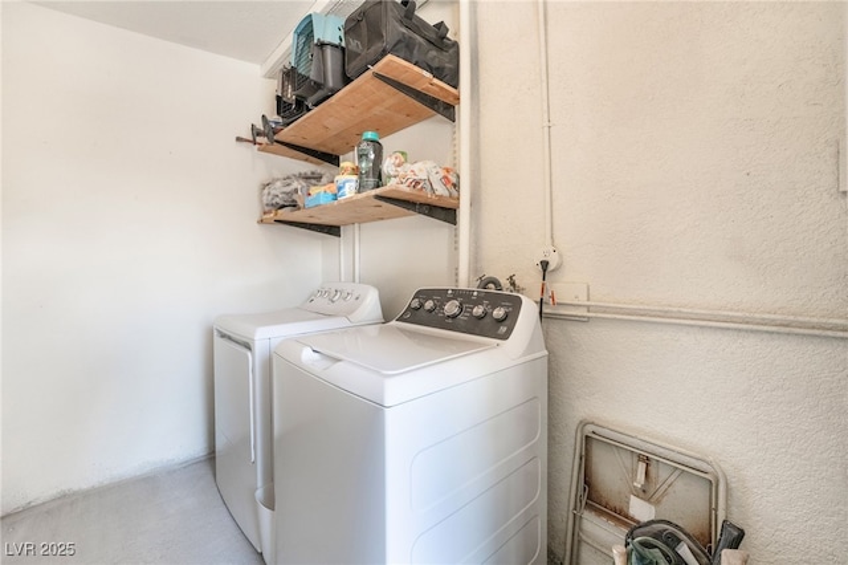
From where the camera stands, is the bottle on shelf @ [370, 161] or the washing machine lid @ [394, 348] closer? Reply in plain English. Of the washing machine lid @ [394, 348] and the bottle on shelf @ [370, 161], the one nearer the lens is the washing machine lid.
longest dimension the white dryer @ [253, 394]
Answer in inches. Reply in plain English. The length of the white dryer @ [253, 394] is about 38.2 in.
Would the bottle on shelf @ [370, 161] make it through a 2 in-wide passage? No
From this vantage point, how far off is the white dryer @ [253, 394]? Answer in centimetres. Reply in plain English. From the viewpoint of this photo, the white dryer @ [253, 394] is 160.6 cm away.
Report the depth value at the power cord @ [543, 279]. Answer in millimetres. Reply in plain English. The distance between the lens and the power cord @ [543, 279] is 1509 mm.
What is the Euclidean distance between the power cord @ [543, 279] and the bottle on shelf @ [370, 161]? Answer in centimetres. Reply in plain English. A string stretched from the power cord @ [543, 279] to the bottle on shelf @ [370, 161] would measure 83.2 cm.
